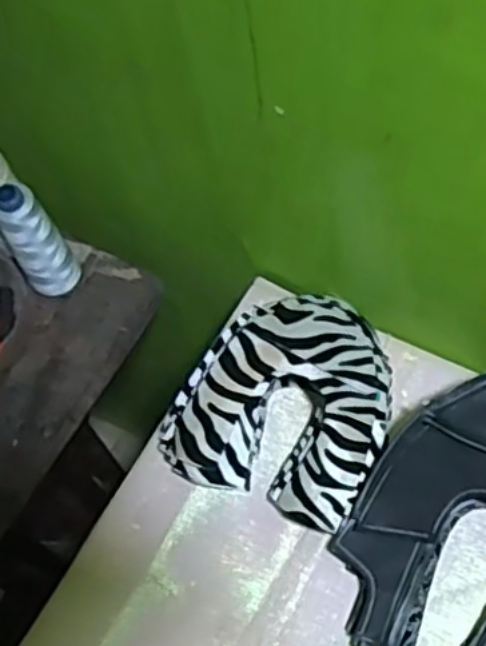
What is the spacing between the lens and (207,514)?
2.104 ft

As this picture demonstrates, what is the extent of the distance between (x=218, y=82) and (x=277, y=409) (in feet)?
0.83

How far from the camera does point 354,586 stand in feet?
1.99

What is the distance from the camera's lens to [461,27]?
444mm

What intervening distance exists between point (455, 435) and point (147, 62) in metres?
0.34

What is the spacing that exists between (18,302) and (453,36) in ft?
1.53

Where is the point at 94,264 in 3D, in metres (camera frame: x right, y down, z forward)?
(-0.136, -0.048, 0.810)

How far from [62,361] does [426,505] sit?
35.9 cm

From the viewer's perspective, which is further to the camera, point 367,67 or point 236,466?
point 236,466

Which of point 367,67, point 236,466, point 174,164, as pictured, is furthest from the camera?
point 174,164

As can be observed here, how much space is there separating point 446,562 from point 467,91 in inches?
13.31

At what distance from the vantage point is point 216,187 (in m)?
0.70

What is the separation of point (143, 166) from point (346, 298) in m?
0.21

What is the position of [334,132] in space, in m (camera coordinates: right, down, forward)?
(0.063, -0.122, 0.571)

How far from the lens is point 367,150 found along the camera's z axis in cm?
56.1

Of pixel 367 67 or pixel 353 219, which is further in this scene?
pixel 353 219

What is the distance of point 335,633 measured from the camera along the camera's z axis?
0.59 metres

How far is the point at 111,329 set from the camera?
76.3 centimetres

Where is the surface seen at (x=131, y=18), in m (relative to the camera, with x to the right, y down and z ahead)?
(-0.070, -0.196, 0.604)

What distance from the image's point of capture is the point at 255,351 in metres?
0.64

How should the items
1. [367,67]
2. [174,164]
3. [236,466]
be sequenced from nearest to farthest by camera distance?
[367,67] < [236,466] < [174,164]

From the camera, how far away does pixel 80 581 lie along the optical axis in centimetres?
63.5
